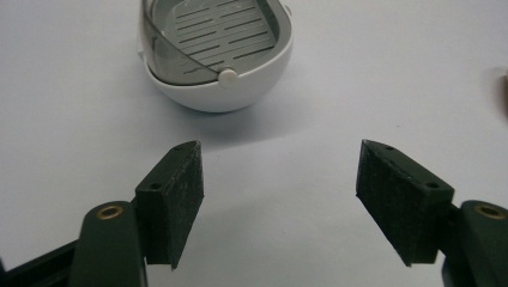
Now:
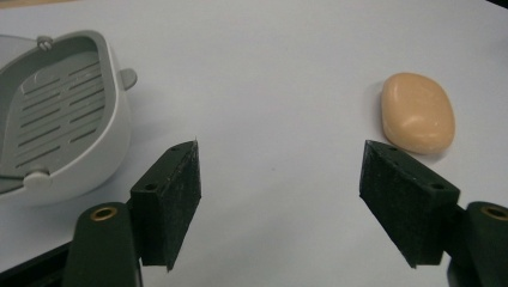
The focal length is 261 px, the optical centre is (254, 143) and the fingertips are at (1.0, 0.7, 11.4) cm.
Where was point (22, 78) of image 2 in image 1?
[174, 3]
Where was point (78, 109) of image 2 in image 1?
[235, 33]
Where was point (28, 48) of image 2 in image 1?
out of view
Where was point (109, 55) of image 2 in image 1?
out of view
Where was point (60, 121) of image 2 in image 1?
[218, 41]
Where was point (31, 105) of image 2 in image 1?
[185, 27]
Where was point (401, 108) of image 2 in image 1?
out of view
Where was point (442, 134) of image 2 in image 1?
out of view
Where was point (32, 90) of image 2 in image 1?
[184, 15]
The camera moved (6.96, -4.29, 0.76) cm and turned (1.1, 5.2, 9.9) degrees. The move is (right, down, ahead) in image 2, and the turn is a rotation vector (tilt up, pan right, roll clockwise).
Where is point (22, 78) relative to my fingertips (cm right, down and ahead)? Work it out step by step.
Same point in image 1: (174, 3)
Lens distortion: small
Without the rotation = (174, 3) rotated by (-1.1, -5.2, -9.9) degrees = (125, 23)
Parallax in x = 125 - 22 = 103 px
Pixels from centre = 125 - 254 = -129 px
Depth = (focal length × move right - pixels from centre × move ahead) / parallax = (261 × 6.96 - (-129) × 0.76) / 103 = (1816.56 - (-98.04)) / 103 = 1914.6 / 103 = 18.6 cm
Right of the camera ≈ -16.7 cm
Down from the camera ≈ -4.7 cm
From the fingertips = (right, down, depth) - fingertips = (-16.7, -4.7, 18.6) - (1.0, 0.7, 11.4) = (-17.7, -5.4, 7.2) cm
Between the fingers? no
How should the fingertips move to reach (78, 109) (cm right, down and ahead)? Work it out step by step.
Same point in image 1: (235, 33)
Lens distortion: small
Without the rotation = (235, 33) rotated by (-1.1, -5.2, -9.9) degrees = (193, 44)
Parallax in x = 193 - 78 = 115 px
Pixels from centre = 193 - 254 = -61 px
Depth = (focal length × move right - pixels from centre × move ahead) / parallax = (261 × 6.96 - (-61) × 0.76) / 115 = (1816.56 - (-46.36)) / 115 = 1862.92 / 115 = 16.2 cm
Right of the camera = (x - centre x) × depth / focal length = (78 - 254) × 16.2 / 261 = -10.9 cm
Down from the camera = (y - centre y) × depth / focal length = (109 - 143) × 16.2 / 261 = -2.1 cm
From the fingertips = (right, down, depth) - fingertips = (-10.9, -2.1, 16.2) - (1.0, 0.7, 11.4) = (-11.9, -2.8, 4.8) cm
Between the fingers? no
